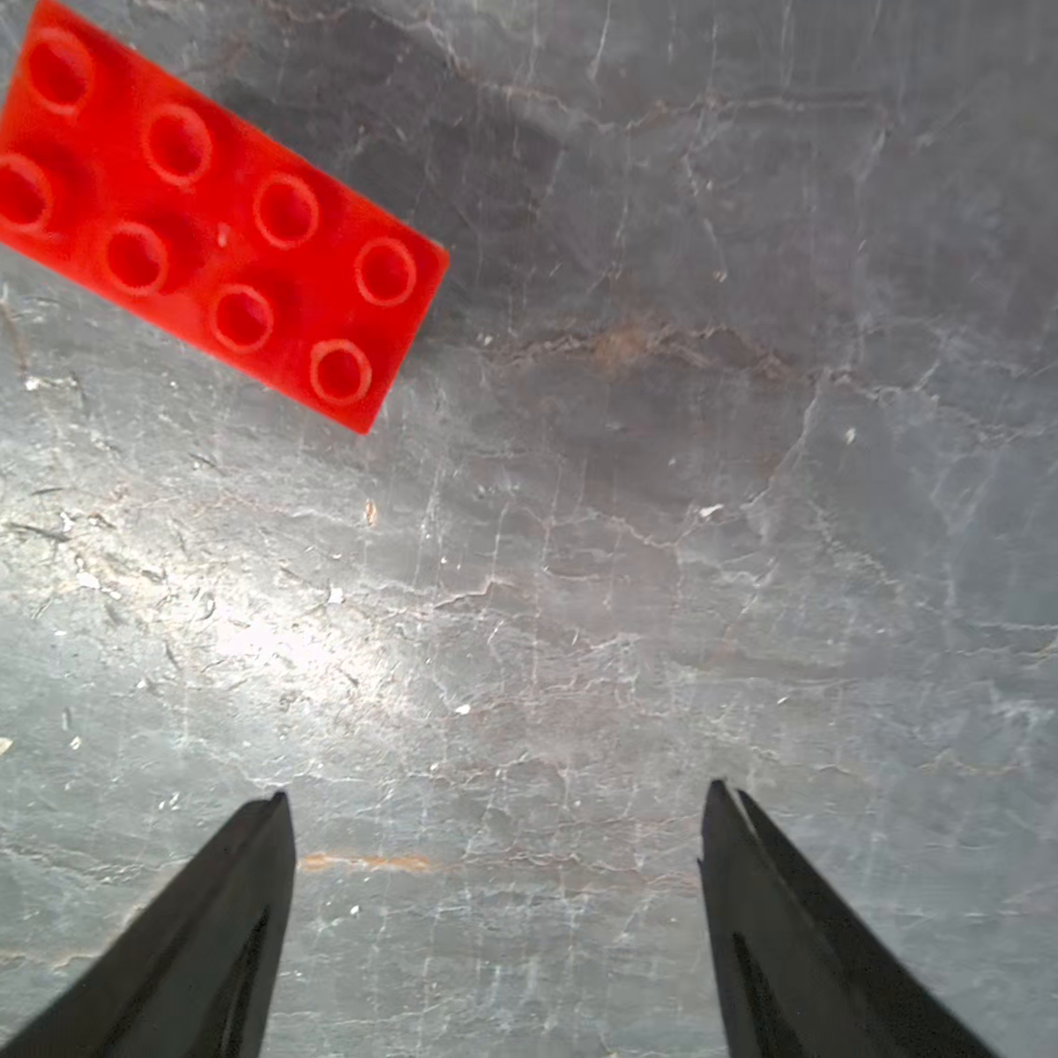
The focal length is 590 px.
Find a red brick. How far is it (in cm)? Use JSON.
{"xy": [212, 215], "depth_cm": 9.0}
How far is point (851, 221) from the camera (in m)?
0.162
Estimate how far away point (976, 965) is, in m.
0.258
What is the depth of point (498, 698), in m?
0.186
